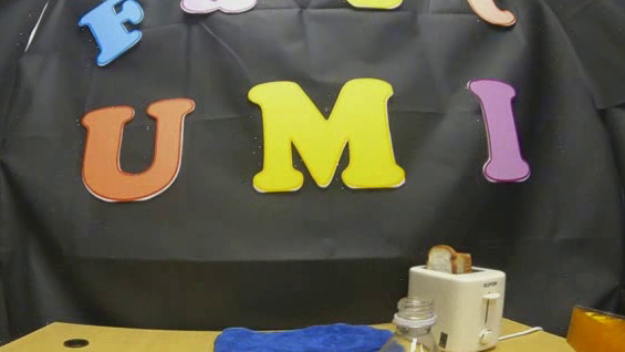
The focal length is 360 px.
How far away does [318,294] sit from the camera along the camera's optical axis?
2.367ft

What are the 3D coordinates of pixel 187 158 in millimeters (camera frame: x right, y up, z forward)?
(-288, 51, 791)

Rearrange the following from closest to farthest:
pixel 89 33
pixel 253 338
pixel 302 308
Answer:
pixel 253 338 < pixel 302 308 < pixel 89 33

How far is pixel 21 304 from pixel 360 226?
0.907 metres

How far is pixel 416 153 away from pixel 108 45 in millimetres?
946

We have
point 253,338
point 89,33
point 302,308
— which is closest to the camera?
point 253,338

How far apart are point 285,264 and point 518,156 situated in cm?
65.4

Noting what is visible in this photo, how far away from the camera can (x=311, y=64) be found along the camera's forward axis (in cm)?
86.2

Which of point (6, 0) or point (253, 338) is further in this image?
point (6, 0)

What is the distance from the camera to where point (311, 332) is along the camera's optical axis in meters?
0.611

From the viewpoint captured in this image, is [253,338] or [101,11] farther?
[101,11]

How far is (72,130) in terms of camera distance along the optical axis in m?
0.808

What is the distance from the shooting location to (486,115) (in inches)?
32.23

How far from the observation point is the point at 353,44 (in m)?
0.885

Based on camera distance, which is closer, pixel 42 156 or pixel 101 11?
pixel 42 156

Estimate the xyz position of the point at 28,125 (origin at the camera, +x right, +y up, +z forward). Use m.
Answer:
(-0.794, 0.212, 0.776)

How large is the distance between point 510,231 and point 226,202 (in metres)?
0.695

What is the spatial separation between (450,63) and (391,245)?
0.571 m

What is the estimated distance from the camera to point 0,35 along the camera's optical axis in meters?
0.744

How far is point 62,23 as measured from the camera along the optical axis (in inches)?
36.01

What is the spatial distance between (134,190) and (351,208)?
19.89 inches

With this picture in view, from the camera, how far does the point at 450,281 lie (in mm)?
542

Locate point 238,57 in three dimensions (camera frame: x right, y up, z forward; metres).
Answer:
(-0.175, 0.362, 0.877)
